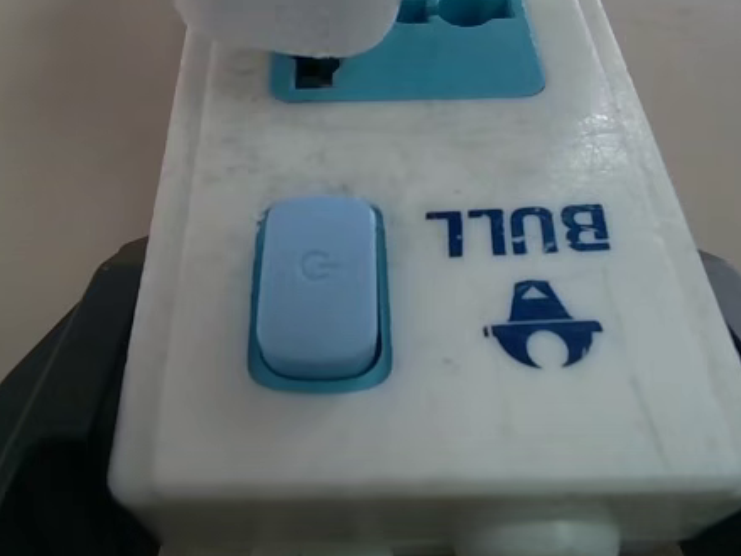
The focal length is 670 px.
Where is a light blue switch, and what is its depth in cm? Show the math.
Location: (316, 299)
Endpoints: (315, 196), (315, 379)
Size in the image = 379 - 196 = 183 px
True size ~ 1.8 cm
Depth = focal length * true size / size in the image = 670 * 1.8 / 183 = 6.6 cm
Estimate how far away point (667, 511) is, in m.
0.06
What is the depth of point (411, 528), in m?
0.06
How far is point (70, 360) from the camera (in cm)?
6.9
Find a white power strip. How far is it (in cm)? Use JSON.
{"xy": [488, 457], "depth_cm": 5.6}
